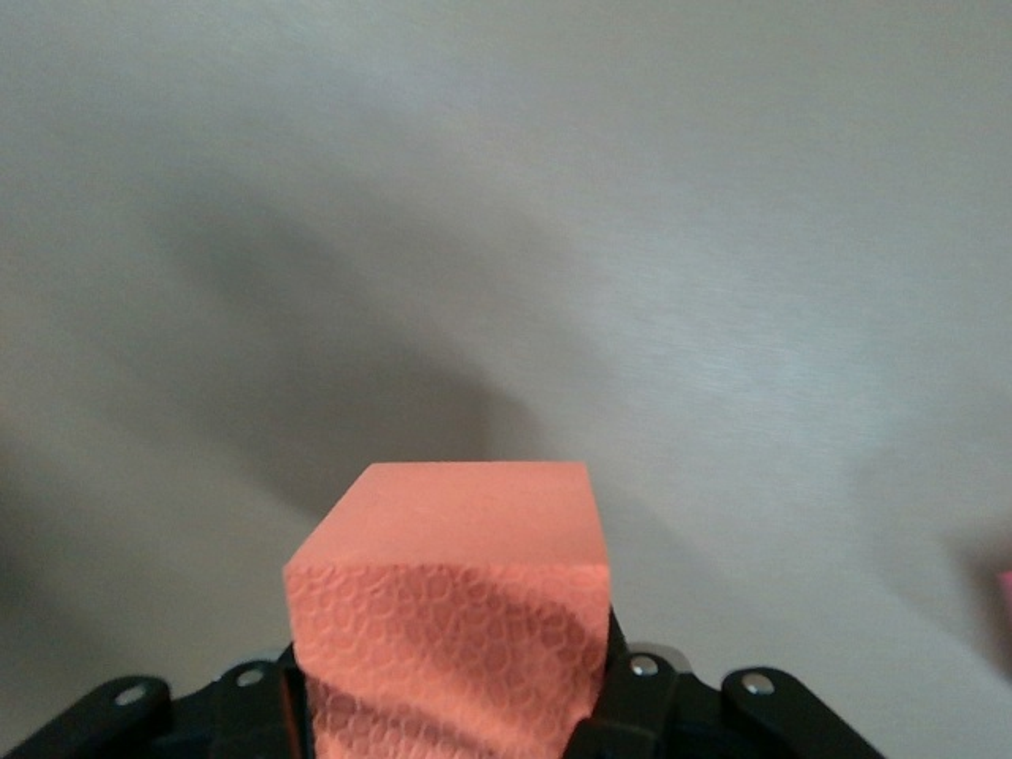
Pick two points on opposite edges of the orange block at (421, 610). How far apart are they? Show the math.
Actual span ≈ 5.6 cm
Edges: (290, 610), (607, 610)
Span in pixels = 607 - 290 = 317 px
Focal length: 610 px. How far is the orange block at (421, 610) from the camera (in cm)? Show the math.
Depth = focal length * actual span / span in pixels = 610 * 5.6 / 317 = 10.8 cm
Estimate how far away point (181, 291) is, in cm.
22.3
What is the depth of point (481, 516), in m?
0.13
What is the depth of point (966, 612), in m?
0.23
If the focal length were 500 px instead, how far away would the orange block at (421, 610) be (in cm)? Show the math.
Depth = focal length * actual span / span in pixels = 500 * 5.6 / 317 = 8.8 cm
